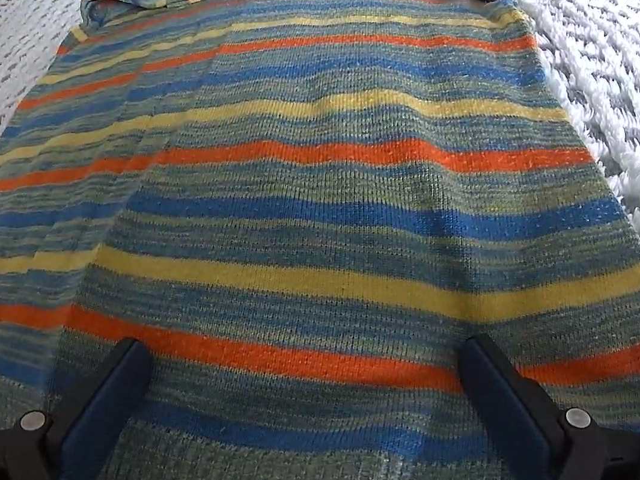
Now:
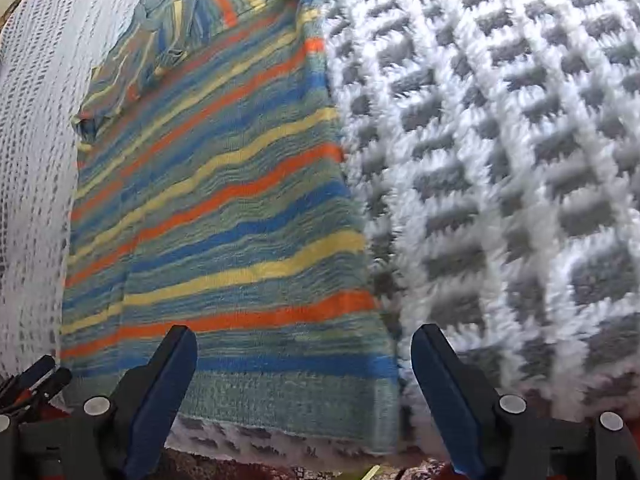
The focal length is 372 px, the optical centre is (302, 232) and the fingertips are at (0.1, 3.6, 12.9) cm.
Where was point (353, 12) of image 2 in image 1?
[566, 42]
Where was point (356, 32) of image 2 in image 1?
[571, 61]
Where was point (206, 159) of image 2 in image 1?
[354, 87]
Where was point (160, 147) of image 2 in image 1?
[239, 50]
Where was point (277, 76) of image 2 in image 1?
[477, 49]
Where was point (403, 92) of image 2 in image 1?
[634, 141]
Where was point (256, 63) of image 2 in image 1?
[436, 25]
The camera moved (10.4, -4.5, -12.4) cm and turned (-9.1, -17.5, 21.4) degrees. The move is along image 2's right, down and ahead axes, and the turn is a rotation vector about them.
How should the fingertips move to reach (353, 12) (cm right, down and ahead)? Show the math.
Same point in image 1: (566, 42)
Lens distortion: too large to triangulate
Depth: about 21.5 cm
Right of the camera: about 3.4 cm
Down from the camera: about -14.6 cm
Offset = (right, down, depth) - fingertips = (3.4, -14.6, 21.5) - (0.1, 3.6, 12.9) = (3.3, -18.2, 8.6) cm
Between the fingers? no
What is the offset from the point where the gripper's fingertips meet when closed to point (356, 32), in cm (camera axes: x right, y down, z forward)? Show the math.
Same point in image 1: (571, 61)
Lens distortion: too large to triangulate
Depth: about 21.0 cm
Right of the camera: about 3.4 cm
Down from the camera: about -12.7 cm
Offset = (right, down, depth) - fingertips = (3.4, -12.7, 21.0) - (0.1, 3.6, 12.9) = (3.3, -16.3, 8.1) cm
Between the fingers? no
